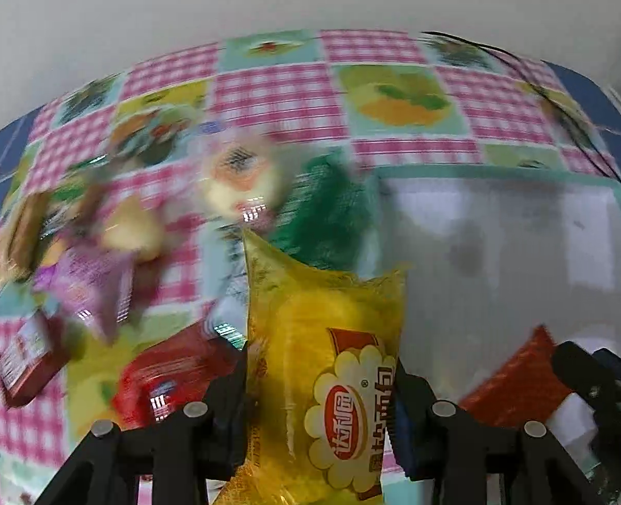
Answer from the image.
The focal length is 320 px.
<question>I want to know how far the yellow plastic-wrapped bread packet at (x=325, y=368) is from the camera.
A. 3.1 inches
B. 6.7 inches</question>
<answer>A</answer>
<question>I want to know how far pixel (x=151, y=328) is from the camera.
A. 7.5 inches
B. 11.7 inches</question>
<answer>A</answer>
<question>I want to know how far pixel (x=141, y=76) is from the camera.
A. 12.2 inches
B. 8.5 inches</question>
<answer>A</answer>
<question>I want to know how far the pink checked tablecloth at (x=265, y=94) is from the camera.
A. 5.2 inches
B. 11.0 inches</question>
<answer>B</answer>
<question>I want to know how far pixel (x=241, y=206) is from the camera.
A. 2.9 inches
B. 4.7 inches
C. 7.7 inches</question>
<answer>C</answer>
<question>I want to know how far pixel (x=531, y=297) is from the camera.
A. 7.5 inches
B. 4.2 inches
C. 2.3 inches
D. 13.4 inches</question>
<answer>A</answer>
